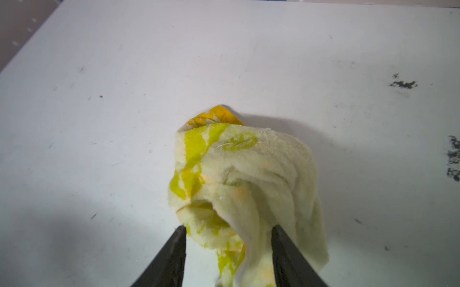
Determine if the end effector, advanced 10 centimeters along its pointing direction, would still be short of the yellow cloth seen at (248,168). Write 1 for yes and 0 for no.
0

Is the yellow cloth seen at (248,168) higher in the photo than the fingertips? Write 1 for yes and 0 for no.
1.

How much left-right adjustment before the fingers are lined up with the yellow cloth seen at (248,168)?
1.6 centimeters right.

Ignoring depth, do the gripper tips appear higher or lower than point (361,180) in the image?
Lower.

